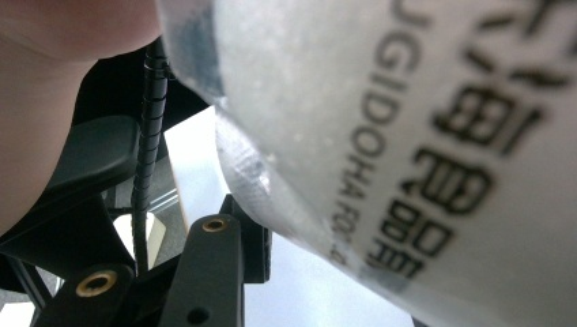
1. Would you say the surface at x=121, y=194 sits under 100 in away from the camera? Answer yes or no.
yes
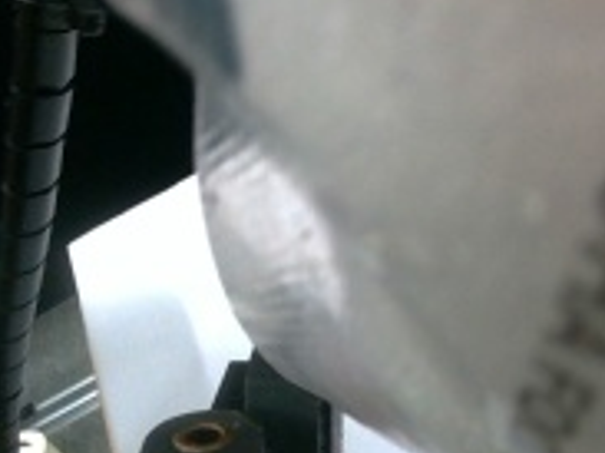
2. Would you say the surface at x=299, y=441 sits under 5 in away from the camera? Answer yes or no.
yes
